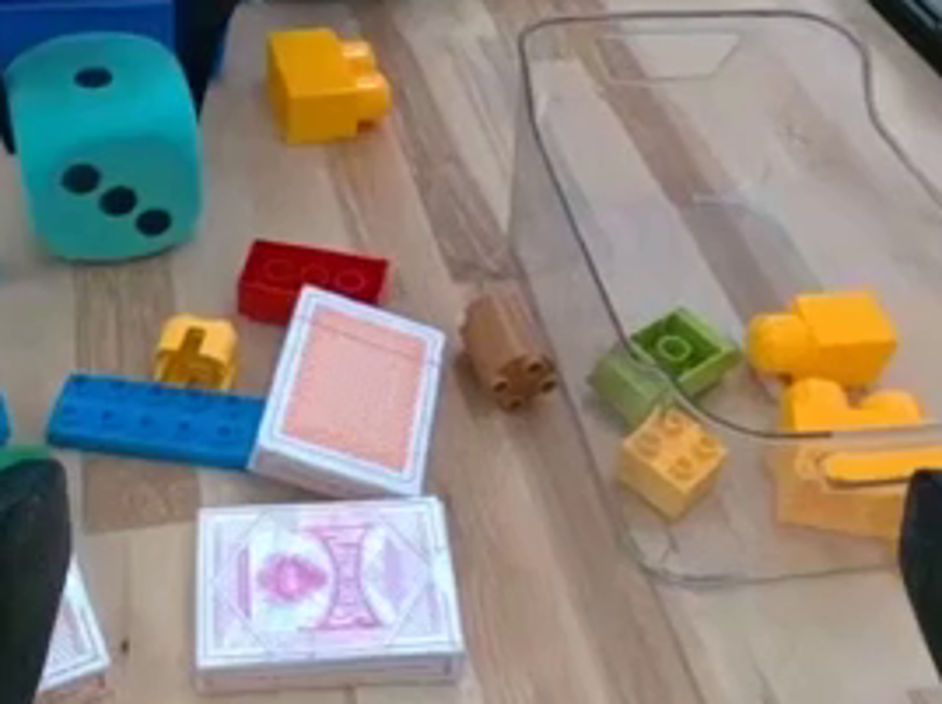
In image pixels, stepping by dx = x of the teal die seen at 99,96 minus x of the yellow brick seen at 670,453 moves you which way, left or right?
Left
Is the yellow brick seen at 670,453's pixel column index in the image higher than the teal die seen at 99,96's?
Yes
